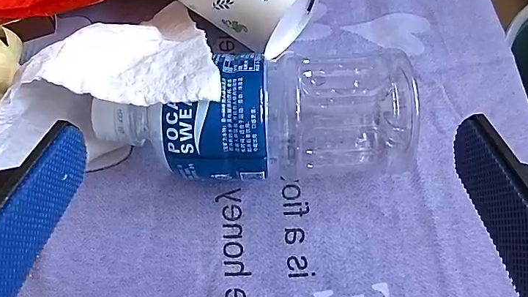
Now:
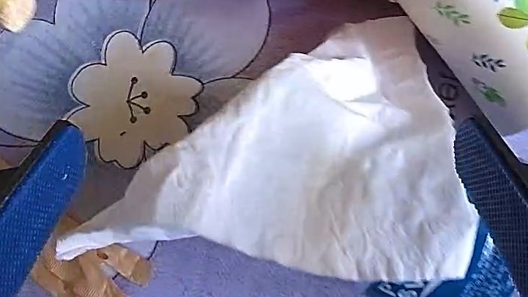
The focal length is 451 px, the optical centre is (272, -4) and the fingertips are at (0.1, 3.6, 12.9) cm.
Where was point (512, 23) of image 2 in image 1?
out of view
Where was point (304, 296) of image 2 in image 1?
[156, 207]
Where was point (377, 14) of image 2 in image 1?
[161, 7]
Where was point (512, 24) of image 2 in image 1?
out of view
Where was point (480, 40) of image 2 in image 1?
out of view
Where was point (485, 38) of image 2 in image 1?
out of view
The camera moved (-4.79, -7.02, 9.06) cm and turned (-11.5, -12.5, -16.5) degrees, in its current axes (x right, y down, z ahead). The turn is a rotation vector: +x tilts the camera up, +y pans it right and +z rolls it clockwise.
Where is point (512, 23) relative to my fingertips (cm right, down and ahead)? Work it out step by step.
In image 1: out of view, so can't triangulate
Depth ≈ 14.9 cm
Right of the camera ≈ 8.8 cm
Down from the camera ≈ 1.0 cm
From the fingertips = (right, down, depth) - fingertips = (8.8, 1.0, 14.9) - (0.1, 3.6, 12.9) = (8.7, -2.6, 2.0) cm
Would closing now pinch that exact spot? no
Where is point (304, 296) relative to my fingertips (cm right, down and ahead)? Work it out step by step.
In image 1: (156, 207)
Lens distortion: too large to triangulate
Depth ≈ 15.3 cm
Right of the camera ≈ 1.3 cm
Down from the camera ≈ 12.2 cm
From the fingertips = (right, down, depth) - fingertips = (1.3, 12.2, 15.3) - (0.1, 3.6, 12.9) = (1.2, 8.6, 2.4) cm
Would closing now pinch that exact spot? no
